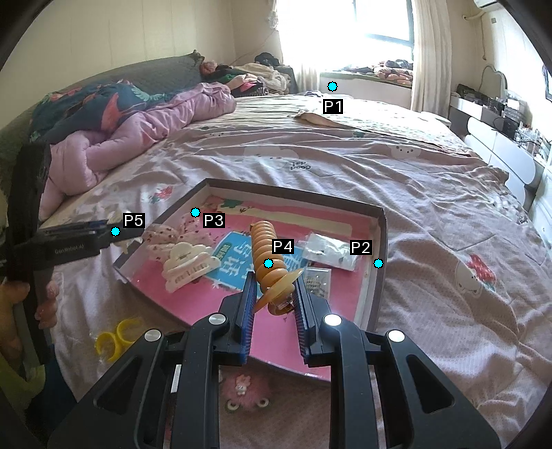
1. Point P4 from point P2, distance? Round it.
About 0.16 m.
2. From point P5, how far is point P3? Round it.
About 0.18 m.
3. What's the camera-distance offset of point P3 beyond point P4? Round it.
About 0.21 m.
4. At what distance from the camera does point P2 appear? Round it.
About 0.22 m.
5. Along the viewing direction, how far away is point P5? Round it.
About 0.16 m.
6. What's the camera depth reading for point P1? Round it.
About 2.21 m.
